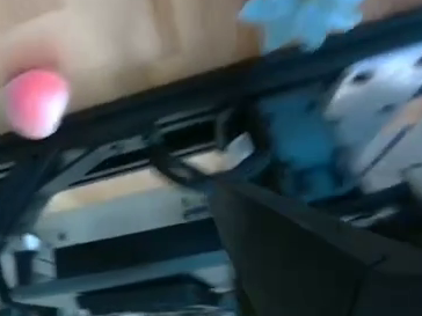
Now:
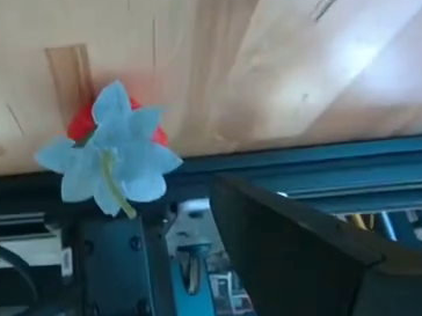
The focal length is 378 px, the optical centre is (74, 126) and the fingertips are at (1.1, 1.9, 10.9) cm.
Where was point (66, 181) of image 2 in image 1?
[270, 29]
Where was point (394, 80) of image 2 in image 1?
out of view
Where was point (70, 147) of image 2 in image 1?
out of view
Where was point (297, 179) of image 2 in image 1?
out of view
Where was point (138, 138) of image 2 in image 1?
out of view
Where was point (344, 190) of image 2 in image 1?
out of view
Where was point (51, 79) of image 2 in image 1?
out of view
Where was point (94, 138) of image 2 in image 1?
out of view
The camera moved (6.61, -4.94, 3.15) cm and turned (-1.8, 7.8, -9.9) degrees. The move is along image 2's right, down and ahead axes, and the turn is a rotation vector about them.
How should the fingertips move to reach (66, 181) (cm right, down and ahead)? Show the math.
In image 1: (270, 29)
Lens distortion: small
With the camera's turn undone = (270, 29) rotated by (1.8, -7.8, 9.9) degrees = (224, 52)
Shift in x = 224 - 66 = 158 px
Pixels from centre = 224 - 74 = 150 px
Depth = (focal length * move right - pixels from centre * move ahead) / shift = (378 * 6.61 - 150 * 3.15) / 158 = (2498.58 - 472.5) / 158 = 2026.08 / 158 = 12.8 cm
Right of the camera = (x - centre x) * depth / focal length = (66 - 74) * 12.8 / 378 = -0.3 cm
Down from the camera = (y - centre y) * depth / focal length = (181 - 126) * 12.8 / 378 = 1.9 cm
From the fingertips = (right, down, depth) - fingertips = (-0.3, 1.9, 12.8) - (1.1, 1.9, 10.9) = (-1.4, 0.0, 1.9) cm
Between the fingers? no
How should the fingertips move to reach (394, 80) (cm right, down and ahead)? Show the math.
In image 1: out of view, so can't triangulate
Estimated depth ≈ 13.1 cm
Right of the camera ≈ 11.3 cm
Down from the camera ≈ -1.6 cm
From the fingertips = (right, down, depth) - fingertips = (11.3, -1.6, 13.1) - (1.1, 1.9, 10.9) = (10.2, -3.5, 2.2) cm
Between the fingers? no
